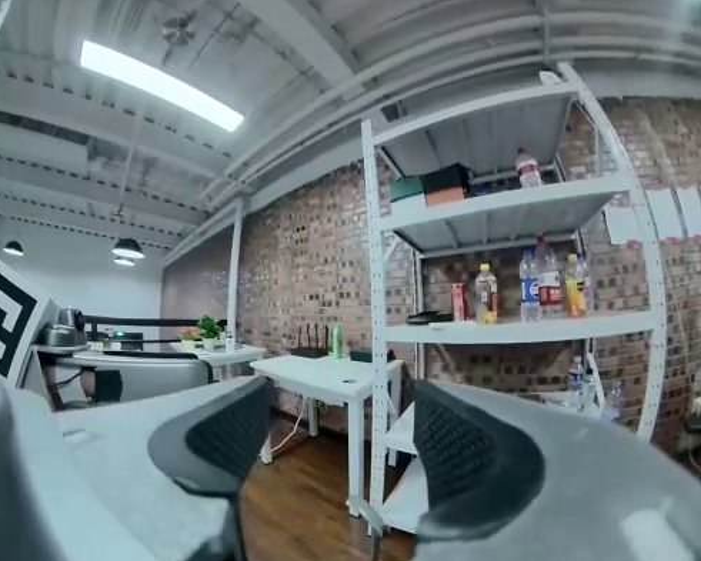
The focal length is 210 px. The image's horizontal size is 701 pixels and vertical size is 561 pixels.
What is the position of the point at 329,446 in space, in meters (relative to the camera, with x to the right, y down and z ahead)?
(-0.158, 1.333, 1.496)

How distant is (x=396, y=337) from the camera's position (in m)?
0.761

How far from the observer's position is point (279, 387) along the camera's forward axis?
199.9 cm

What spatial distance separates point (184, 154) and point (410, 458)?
11.740ft

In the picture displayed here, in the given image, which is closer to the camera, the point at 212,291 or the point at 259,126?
the point at 259,126

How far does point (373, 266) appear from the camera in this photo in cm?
83.2

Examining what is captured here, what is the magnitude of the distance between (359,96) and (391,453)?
2.579 m

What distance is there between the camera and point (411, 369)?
134.3 cm

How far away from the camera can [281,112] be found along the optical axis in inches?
69.12

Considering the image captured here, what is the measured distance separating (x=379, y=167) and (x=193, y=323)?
2.561 m

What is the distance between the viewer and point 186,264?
4.024 metres

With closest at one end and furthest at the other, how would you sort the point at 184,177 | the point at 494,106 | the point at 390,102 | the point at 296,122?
the point at 494,106
the point at 390,102
the point at 296,122
the point at 184,177

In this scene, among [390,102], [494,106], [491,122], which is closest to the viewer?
[494,106]

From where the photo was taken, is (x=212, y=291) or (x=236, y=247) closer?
(x=236, y=247)

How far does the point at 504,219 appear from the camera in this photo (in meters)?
0.759

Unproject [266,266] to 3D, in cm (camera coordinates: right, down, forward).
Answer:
(-93.9, -15.7, 230.0)

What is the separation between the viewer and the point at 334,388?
927mm

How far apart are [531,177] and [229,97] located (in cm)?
242.6

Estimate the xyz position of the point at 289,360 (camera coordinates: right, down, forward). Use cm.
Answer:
(-42.2, 55.9, 142.0)

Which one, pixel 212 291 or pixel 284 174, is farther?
pixel 212 291

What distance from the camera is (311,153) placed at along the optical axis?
2087 millimetres

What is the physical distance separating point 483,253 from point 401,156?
2.395 ft

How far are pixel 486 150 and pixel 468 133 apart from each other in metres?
0.193
